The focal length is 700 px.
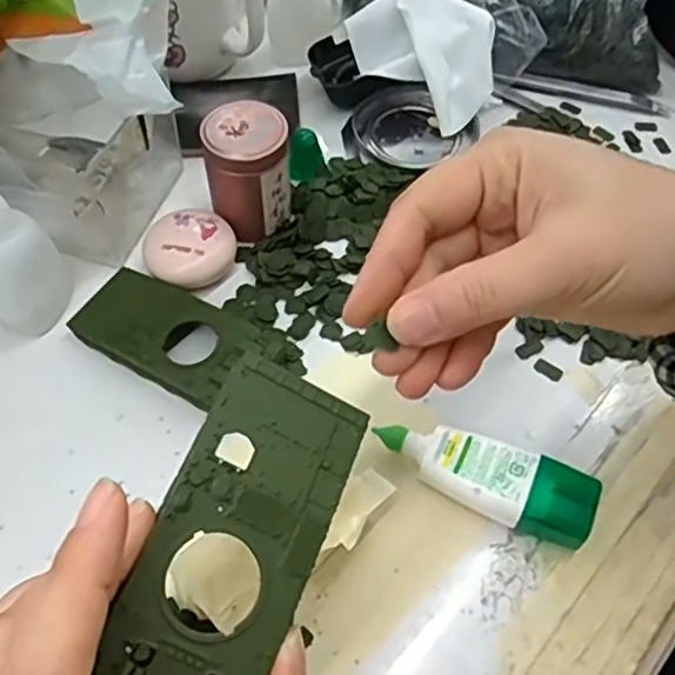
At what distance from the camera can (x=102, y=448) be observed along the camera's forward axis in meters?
0.328

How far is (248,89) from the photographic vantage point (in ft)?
1.523

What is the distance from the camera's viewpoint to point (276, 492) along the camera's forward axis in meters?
0.202

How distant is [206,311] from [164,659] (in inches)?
7.71

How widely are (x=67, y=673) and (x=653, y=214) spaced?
0.195 metres

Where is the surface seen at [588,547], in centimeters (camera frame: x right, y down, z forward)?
(11.0, 9.2, 30.5)

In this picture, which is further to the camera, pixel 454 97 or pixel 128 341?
pixel 454 97

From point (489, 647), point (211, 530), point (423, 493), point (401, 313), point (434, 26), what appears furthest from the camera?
point (434, 26)

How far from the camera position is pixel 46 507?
313mm

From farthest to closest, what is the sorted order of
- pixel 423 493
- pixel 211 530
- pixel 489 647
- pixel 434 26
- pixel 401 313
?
pixel 434 26
pixel 423 493
pixel 489 647
pixel 401 313
pixel 211 530

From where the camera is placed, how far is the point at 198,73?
1.520 feet

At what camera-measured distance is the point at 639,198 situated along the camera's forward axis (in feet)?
0.692

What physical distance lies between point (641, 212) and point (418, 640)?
188mm

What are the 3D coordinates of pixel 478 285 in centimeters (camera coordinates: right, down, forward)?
(4.3, -1.6, 21.3)

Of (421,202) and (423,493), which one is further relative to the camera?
(423,493)

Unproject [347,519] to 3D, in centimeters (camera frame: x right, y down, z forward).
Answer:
(0.4, 7.2, 27.6)

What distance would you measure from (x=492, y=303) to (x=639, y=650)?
174mm

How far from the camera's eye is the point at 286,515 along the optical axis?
200 millimetres

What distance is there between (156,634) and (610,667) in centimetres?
19.5

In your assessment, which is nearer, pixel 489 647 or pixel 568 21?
pixel 489 647

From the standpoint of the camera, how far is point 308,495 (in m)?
0.205

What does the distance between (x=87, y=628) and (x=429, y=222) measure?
152 millimetres

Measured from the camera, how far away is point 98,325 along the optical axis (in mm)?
351
